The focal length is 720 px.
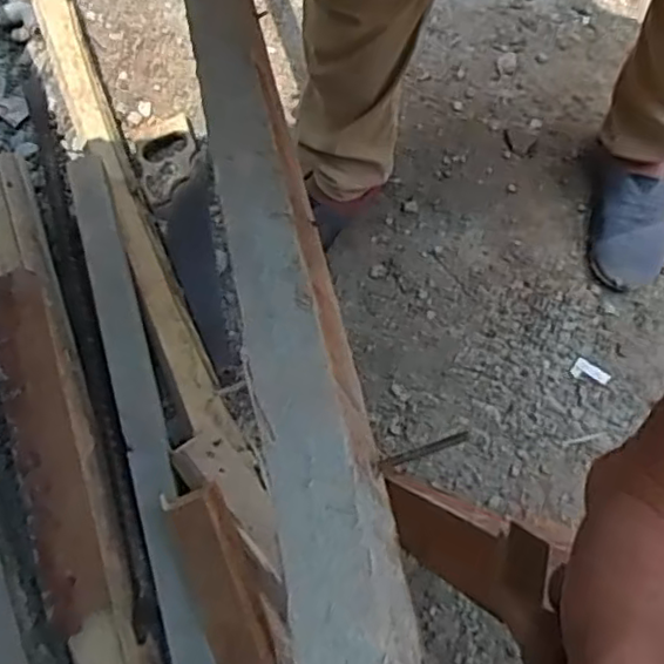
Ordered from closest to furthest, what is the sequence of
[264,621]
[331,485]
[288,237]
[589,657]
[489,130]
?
[589,657] → [331,485] → [288,237] → [264,621] → [489,130]

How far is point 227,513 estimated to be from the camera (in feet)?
2.57

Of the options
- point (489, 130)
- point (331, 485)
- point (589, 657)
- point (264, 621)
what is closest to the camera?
point (589, 657)

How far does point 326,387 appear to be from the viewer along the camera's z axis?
27.3 cm

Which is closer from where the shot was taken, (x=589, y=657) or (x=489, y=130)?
(x=589, y=657)

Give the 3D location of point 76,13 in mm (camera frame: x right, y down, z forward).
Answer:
(-412, -514, 1076)

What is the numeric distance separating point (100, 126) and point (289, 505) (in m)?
0.89

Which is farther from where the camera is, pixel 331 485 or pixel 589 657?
pixel 331 485

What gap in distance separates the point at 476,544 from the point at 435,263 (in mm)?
562

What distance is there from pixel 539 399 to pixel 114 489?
0.55 m

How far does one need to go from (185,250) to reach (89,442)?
0.946 feet

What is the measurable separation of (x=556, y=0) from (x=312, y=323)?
1151 millimetres

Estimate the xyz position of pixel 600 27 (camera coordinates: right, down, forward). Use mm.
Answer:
(445, -513, 1219)

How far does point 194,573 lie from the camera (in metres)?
0.77

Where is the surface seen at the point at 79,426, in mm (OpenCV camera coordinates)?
(-307, 114, 850)

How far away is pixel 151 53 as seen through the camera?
3.594 feet

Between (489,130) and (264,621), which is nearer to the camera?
(264,621)

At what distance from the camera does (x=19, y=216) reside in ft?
3.00

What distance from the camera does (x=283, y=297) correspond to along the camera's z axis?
0.978 feet

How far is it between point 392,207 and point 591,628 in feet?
2.76

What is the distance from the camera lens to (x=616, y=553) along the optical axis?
0.23 meters

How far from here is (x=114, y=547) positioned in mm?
825

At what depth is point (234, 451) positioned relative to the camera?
83.9 cm
